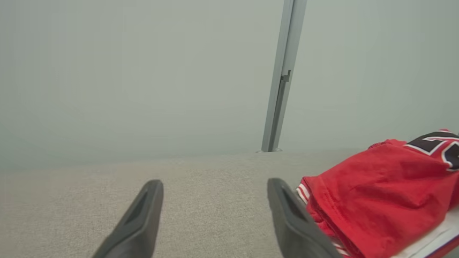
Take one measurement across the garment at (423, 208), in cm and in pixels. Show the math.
True size ≈ 12.6 cm
Edges: (387, 140), (447, 253)
Size in the image = √((447 − 387)² + (253 − 140)²) = 128 px
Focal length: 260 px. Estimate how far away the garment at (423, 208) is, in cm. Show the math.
Depth = focal length × true size / size in the image = 260 × 12.6 / 128 = 25.6 cm
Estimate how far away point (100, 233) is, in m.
0.282
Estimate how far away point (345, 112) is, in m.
0.944
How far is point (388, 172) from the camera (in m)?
0.275
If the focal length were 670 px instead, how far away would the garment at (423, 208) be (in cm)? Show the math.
Depth = focal length × true size / size in the image = 670 × 12.6 / 128 = 66.0 cm
